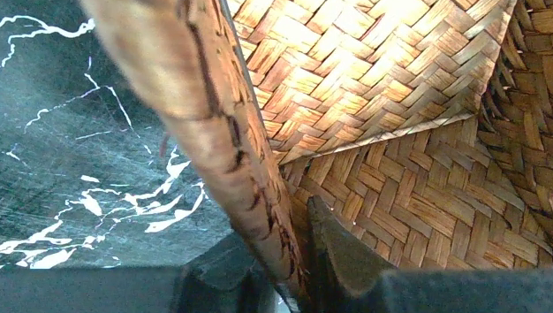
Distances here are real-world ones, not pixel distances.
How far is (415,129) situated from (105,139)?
0.124 metres

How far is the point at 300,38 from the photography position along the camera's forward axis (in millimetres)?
119

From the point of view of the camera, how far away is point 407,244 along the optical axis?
0.134 metres

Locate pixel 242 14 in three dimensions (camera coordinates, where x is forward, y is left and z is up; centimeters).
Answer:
(10.7, 0.9, 4.0)

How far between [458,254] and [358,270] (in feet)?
0.250

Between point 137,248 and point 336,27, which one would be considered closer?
point 336,27

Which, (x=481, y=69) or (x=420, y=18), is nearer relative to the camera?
(x=420, y=18)

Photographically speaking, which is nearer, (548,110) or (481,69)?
(548,110)

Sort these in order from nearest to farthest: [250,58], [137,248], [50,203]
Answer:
[250,58] → [50,203] → [137,248]

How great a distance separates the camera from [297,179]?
0.151 m

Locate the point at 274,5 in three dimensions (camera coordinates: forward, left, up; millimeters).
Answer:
(108, 0, 43)

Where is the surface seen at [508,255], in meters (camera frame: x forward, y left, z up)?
(0.135, -0.086, -0.036)

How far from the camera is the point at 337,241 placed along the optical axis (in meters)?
0.093

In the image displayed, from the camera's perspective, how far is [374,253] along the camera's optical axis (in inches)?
3.35

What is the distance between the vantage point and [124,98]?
12.3 centimetres

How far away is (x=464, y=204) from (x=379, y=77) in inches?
2.32

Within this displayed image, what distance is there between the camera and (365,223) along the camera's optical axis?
14.0cm

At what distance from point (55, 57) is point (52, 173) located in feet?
0.160

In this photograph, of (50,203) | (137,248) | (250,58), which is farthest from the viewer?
(137,248)

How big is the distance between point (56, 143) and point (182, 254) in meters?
0.097

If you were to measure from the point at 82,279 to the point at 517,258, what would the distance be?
0.148 m

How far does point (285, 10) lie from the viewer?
0.110 meters

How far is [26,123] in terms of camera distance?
12.0 centimetres
